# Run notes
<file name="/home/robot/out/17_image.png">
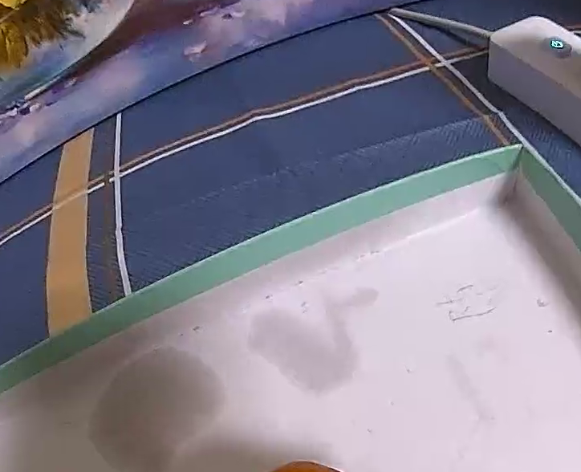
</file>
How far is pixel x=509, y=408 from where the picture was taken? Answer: 14.5 centimetres
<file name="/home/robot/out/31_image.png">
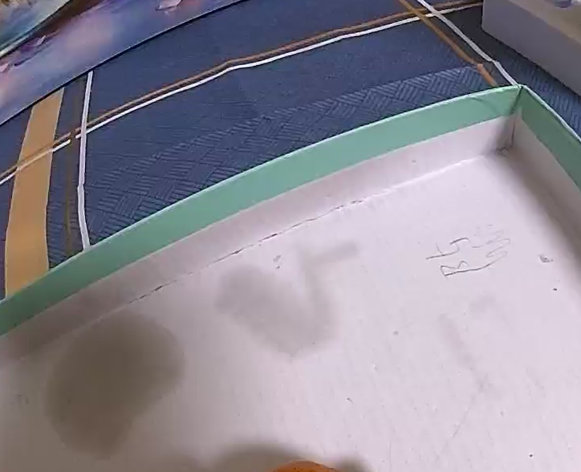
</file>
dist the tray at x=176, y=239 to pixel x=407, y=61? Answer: 14.4 centimetres
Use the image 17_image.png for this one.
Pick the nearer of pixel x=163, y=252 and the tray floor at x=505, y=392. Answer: the tray floor at x=505, y=392
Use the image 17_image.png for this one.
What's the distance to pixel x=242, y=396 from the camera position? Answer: 17.3 centimetres
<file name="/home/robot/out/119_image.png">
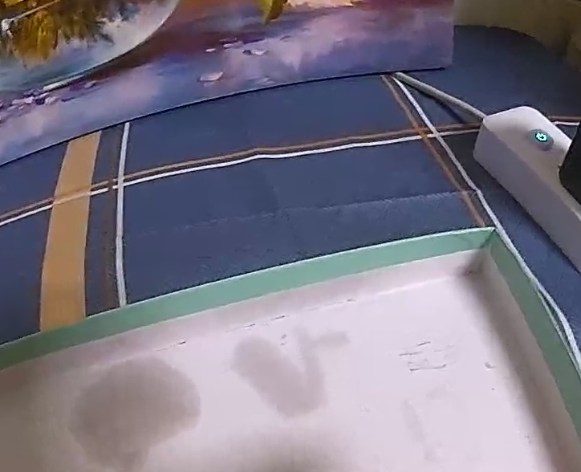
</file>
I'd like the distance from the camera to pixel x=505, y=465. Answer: 16.6 centimetres
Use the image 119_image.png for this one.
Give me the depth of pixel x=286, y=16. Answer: 32.5 centimetres
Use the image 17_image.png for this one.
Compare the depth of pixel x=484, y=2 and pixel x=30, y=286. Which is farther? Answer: pixel x=484, y=2
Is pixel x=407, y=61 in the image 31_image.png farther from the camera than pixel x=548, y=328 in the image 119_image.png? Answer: yes
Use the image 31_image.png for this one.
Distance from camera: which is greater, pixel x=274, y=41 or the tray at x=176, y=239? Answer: pixel x=274, y=41
